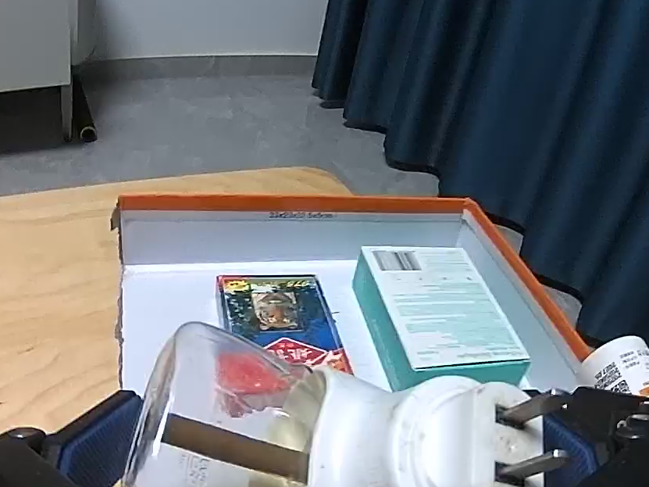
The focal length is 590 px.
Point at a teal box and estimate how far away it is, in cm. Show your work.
Pixel: (433, 317)
Edge pixels: (365, 319), (502, 311)
Span in the image = √((502 − 365)² + (319 − 311)²) = 137 px
Physical span ≈ 7.6 cm
Distance = focal length × physical span ÷ span in the image = 590 × 7.6 ÷ 137 = 32.7 cm
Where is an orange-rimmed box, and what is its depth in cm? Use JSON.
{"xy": [177, 243], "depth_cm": 33.5}
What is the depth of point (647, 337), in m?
0.912
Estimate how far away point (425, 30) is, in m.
1.201
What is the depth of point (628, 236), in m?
0.882
